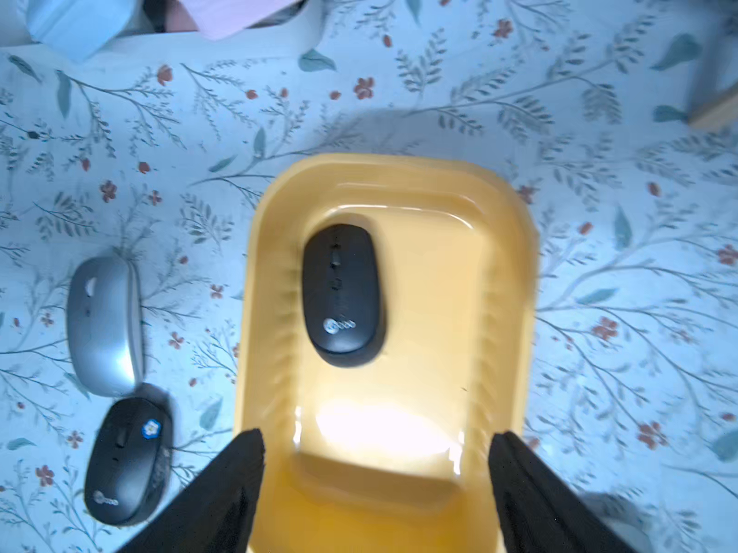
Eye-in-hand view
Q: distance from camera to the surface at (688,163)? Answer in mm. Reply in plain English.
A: Seen from the camera, the surface at (688,163) lies at a depth of 212mm.
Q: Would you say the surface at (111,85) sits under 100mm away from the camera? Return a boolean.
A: false
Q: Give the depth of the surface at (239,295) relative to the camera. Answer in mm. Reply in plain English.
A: The surface at (239,295) has a depth from the camera of 266mm.
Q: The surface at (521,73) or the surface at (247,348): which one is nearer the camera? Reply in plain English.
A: Of the surface at (521,73) and the surface at (247,348), the camera is closer to the surface at (247,348).
